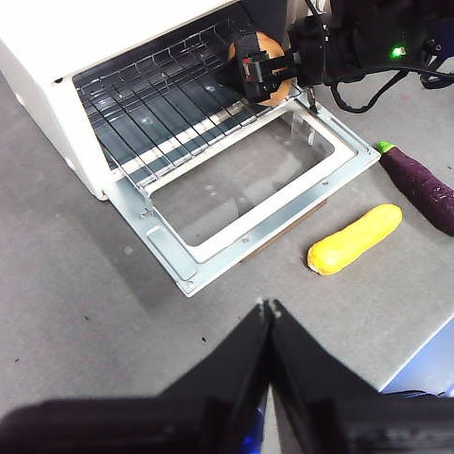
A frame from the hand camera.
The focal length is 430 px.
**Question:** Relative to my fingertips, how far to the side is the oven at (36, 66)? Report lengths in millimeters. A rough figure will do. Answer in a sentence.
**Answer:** That's 185 millimetres to the left.

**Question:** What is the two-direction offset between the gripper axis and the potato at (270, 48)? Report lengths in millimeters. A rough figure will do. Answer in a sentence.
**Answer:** Adjust 0 millimetres to the left and 90 millimetres up.

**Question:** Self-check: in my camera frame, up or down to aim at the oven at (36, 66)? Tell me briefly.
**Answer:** Needs to go up.

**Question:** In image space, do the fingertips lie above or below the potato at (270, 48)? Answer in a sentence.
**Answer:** In the image, the fingertips are below the potato at (270, 48).

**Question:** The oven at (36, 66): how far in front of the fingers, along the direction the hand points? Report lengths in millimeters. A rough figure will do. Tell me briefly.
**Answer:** Close to 259 millimetres.

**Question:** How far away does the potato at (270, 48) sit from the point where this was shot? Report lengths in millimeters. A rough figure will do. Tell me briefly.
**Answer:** Estimated at 483 millimetres.

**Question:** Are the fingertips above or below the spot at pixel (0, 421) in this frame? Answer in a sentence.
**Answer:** In the frame, the fingertips are above the spot at pixel (0, 421).

